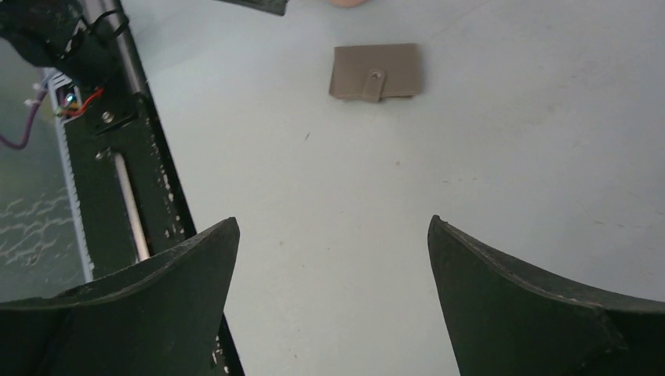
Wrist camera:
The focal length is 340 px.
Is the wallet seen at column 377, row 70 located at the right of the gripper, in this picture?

yes

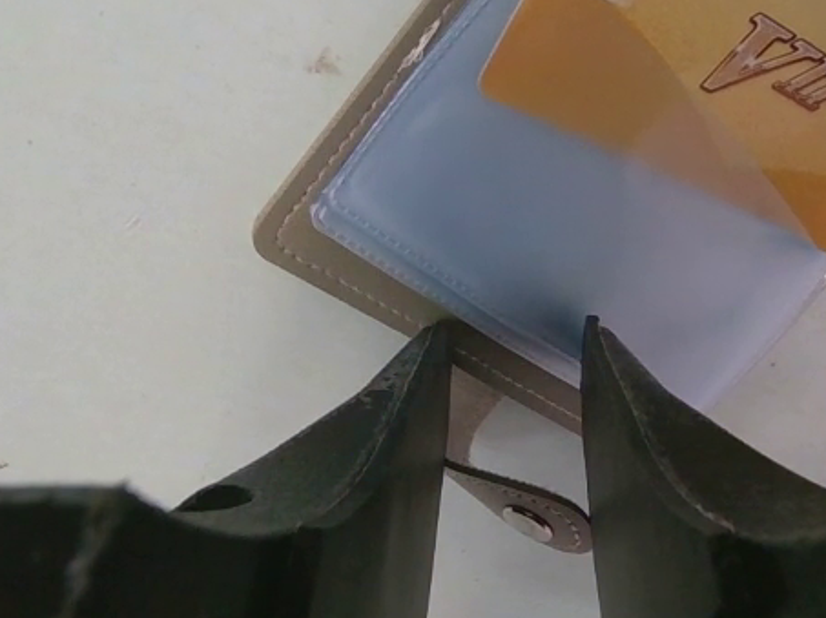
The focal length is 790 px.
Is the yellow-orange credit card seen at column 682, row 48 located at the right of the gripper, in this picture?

yes

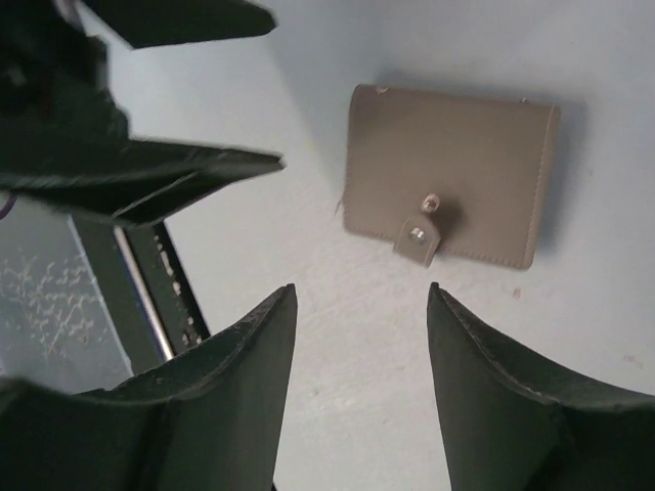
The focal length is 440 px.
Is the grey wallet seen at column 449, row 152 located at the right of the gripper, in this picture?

yes

